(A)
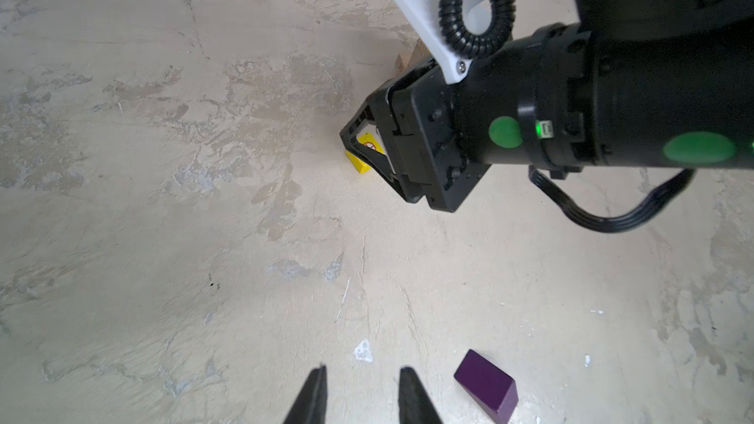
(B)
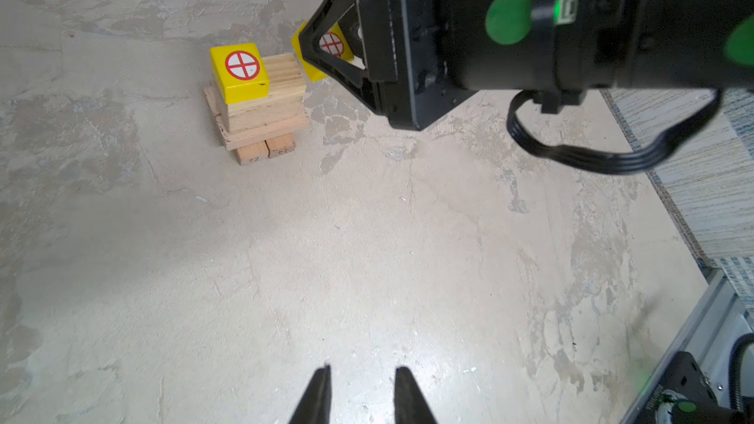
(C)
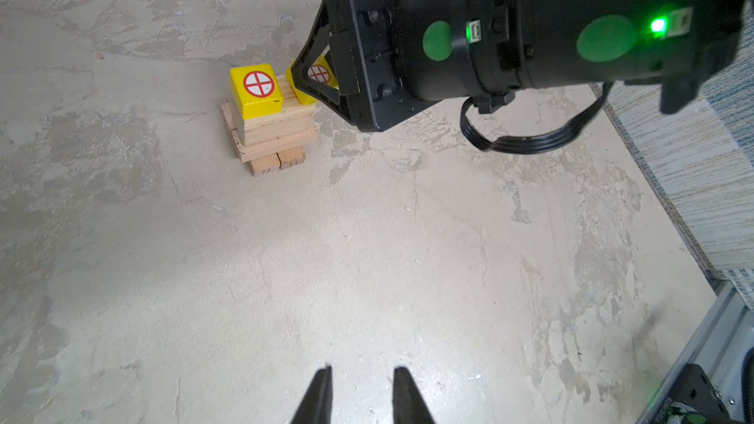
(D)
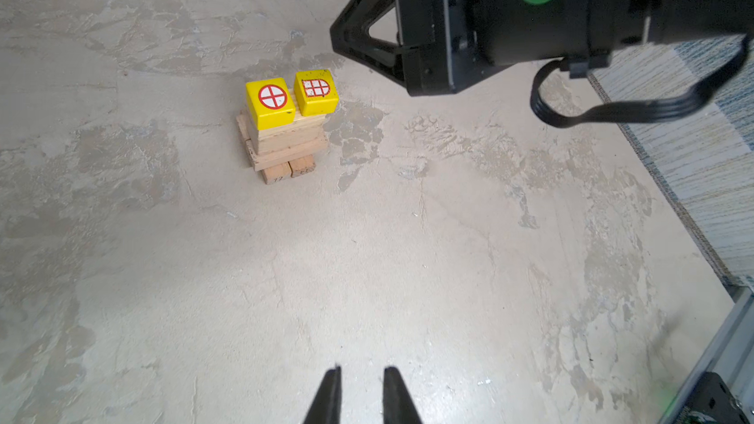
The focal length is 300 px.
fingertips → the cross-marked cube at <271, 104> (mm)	182
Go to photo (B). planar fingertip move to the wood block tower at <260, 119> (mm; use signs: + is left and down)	81, -21
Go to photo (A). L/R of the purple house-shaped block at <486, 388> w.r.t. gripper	right
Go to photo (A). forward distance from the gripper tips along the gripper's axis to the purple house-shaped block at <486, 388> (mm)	91
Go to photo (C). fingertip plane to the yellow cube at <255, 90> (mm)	156
